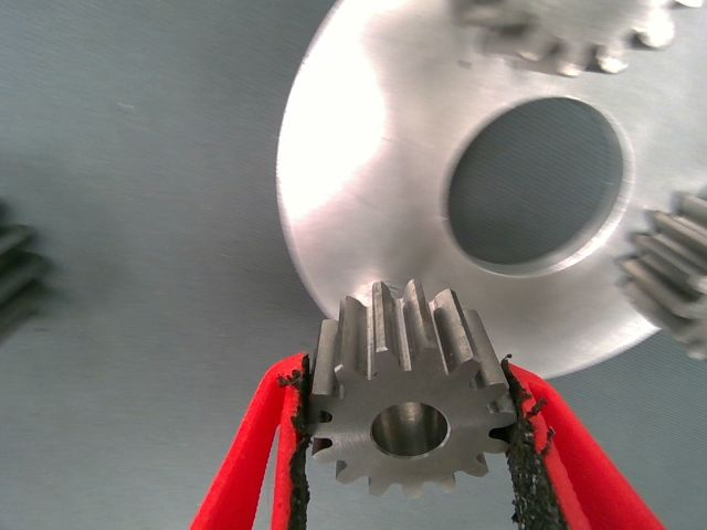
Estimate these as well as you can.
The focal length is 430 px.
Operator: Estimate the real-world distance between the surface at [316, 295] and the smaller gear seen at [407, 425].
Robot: The distance from the surface at [316, 295] to the smaller gear seen at [407, 425] is 5.3 cm.
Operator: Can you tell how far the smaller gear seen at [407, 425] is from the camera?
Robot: The smaller gear seen at [407, 425] is at a depth of 9.2 cm.
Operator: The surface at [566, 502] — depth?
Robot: Seen from the camera, the surface at [566, 502] lies at a depth of 6.5 cm.
